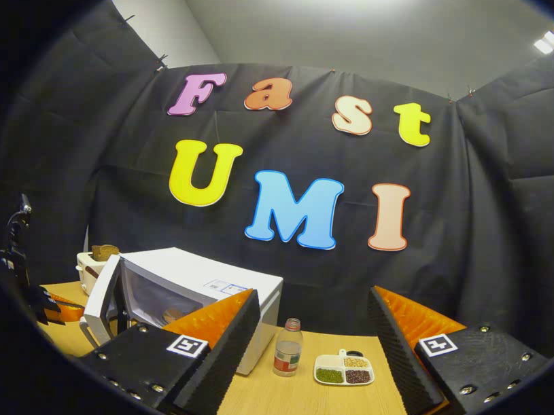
further back: the spot at pixel column 412, row 184 or the spot at pixel column 203, row 173	the spot at pixel column 203, row 173
the spot at pixel column 265, row 268 range from camera	0.811 m
the spot at pixel column 491, row 154 distance from viewpoint	0.477 m
camera-to-spot at pixel column 366, row 136 distance	0.803 m
the spot at pixel column 344, row 168 distance from viewpoint	0.803 m
